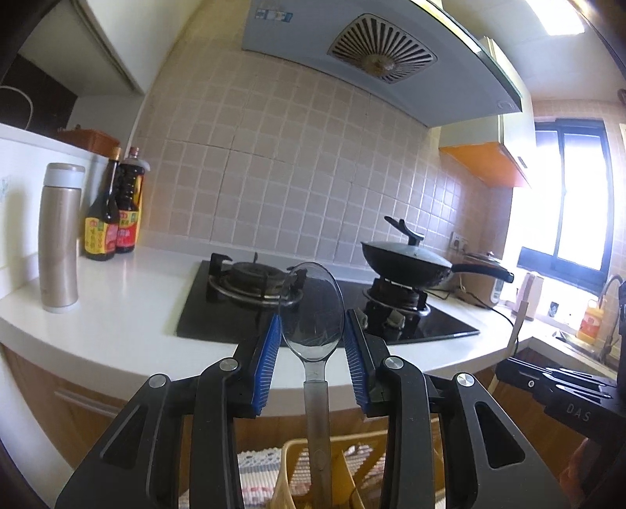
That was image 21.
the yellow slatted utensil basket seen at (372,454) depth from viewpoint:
15.5 cm
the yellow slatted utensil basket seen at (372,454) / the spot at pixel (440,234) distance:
113.3 cm
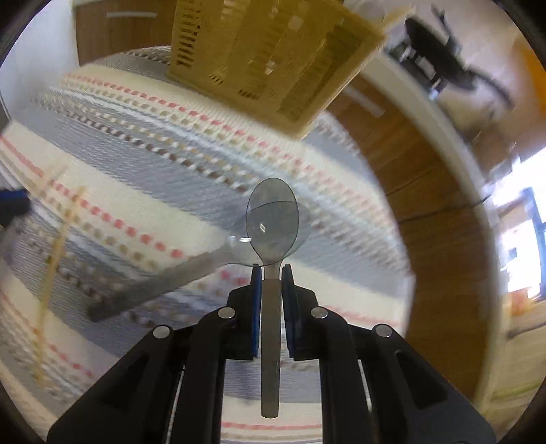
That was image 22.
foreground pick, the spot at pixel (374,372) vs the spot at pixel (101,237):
The spot at pixel (374,372)
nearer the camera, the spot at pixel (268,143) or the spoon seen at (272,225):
The spoon seen at (272,225)
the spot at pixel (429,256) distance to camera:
73.8 cm
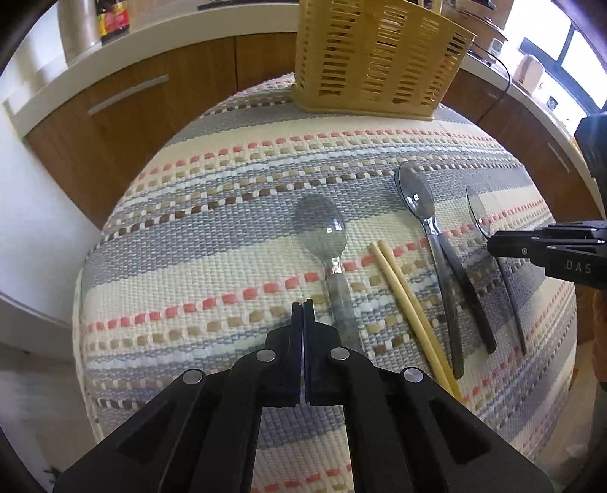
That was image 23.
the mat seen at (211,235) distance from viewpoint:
14.8 cm
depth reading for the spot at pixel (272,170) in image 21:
75.5 cm
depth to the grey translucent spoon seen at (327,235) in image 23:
15.5 cm
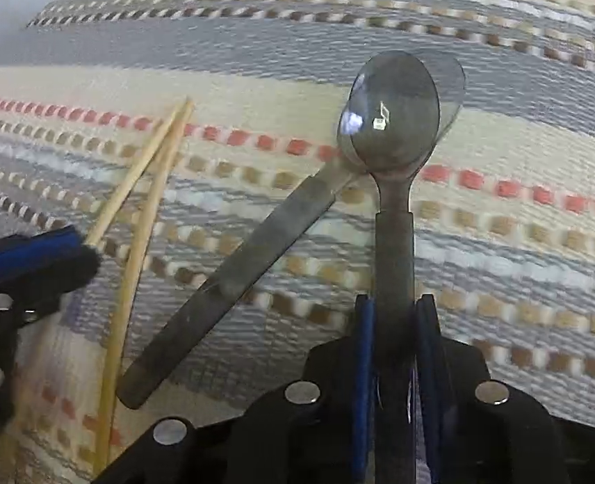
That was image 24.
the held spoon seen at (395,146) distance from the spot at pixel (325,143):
2.8 cm
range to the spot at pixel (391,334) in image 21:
44.7 cm
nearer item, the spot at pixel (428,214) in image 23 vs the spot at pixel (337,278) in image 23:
The spot at pixel (337,278) in image 23
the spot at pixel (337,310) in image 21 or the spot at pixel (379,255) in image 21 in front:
The spot at pixel (337,310) in image 21
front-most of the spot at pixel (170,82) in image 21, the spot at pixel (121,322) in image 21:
The spot at pixel (121,322) in image 21
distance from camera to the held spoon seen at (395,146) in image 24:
14.1 cm
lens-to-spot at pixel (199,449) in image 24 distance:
7.6 cm
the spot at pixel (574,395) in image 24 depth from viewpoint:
10.9 cm
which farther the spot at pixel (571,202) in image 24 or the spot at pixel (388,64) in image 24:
The spot at pixel (388,64) in image 24
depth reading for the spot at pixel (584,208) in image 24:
12.5 cm
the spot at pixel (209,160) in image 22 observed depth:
17.1 cm
